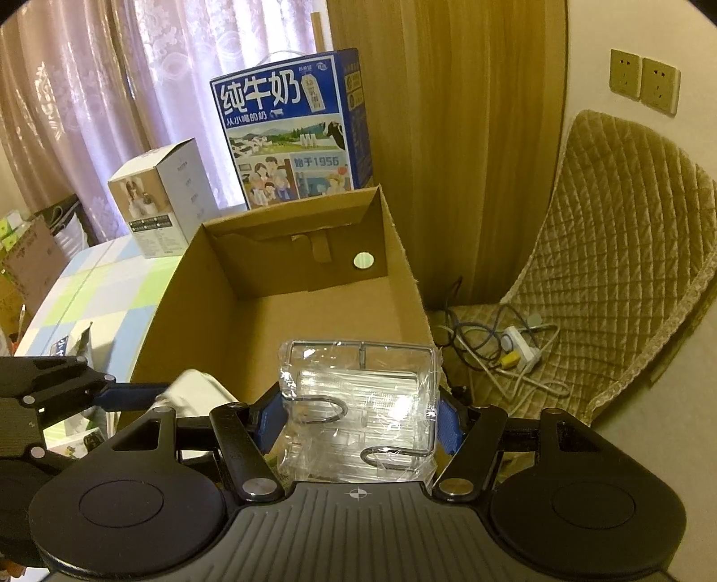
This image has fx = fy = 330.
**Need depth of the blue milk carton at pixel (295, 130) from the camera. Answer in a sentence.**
Measured from the camera, the blue milk carton at pixel (295, 130) is 449 millimeters away.

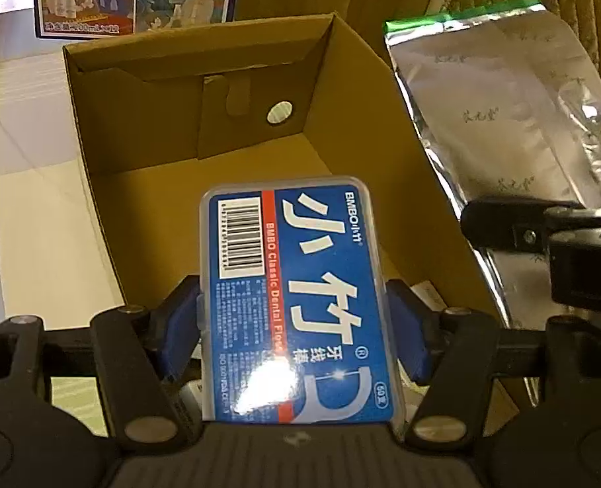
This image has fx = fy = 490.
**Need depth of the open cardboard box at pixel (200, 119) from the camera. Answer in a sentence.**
Measured from the camera, the open cardboard box at pixel (200, 119) is 376 millimeters away.

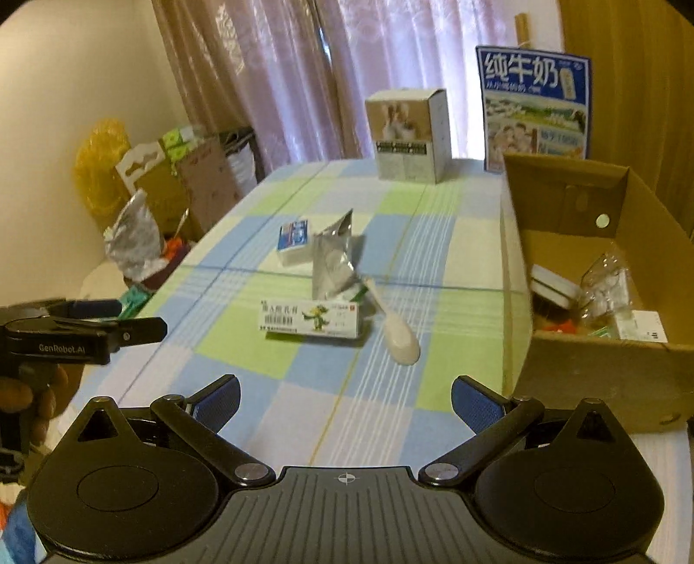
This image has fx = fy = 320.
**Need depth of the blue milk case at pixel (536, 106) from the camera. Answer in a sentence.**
Measured from the camera, the blue milk case at pixel (536, 106) is 444 millimeters away.

